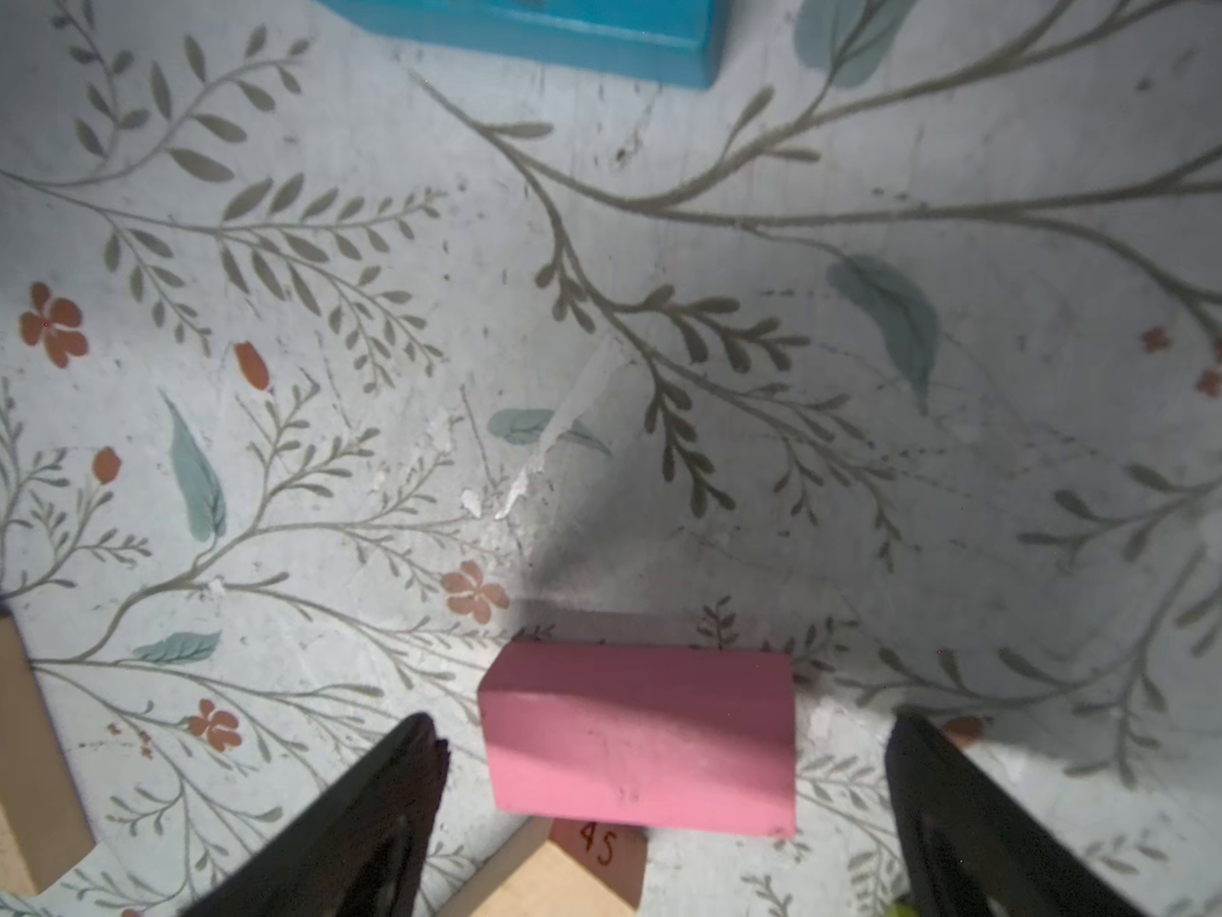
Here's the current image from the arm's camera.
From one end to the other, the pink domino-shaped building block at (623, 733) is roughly 2.3 inches.
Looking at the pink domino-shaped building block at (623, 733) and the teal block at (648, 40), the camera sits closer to the teal block.
